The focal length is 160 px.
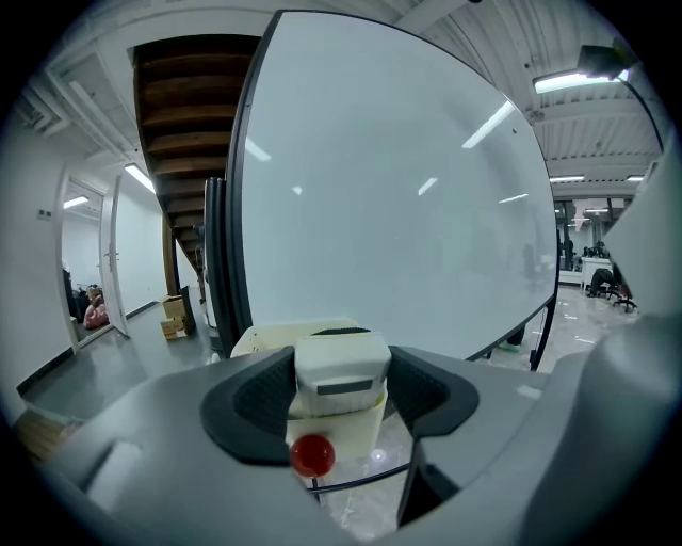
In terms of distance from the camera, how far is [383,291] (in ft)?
0.655

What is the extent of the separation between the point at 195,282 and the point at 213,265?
13.338 feet

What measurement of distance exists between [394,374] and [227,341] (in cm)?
18.1

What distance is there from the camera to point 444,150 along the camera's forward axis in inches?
8.01

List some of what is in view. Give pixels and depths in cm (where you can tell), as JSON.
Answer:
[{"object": "eraser", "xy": [339, 365], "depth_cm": 7.3}, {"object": "small red ball", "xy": [312, 455]}]

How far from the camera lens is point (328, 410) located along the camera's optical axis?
0.084 meters

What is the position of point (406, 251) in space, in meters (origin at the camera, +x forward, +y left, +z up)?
(0.201, -0.087, 0.026)

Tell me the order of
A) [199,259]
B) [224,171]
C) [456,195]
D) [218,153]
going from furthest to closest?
[199,259], [224,171], [218,153], [456,195]

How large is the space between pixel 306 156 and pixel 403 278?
195 mm

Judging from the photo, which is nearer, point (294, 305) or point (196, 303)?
point (294, 305)

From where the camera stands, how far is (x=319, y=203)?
0.568 feet

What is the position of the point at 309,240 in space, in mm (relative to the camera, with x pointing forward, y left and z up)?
(175, 34, 34)

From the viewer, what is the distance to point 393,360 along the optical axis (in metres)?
0.080

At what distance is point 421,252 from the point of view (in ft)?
0.677

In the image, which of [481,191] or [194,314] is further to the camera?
[194,314]

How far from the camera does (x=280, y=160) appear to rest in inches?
6.25

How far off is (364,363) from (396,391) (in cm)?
2.7

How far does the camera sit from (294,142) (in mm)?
159
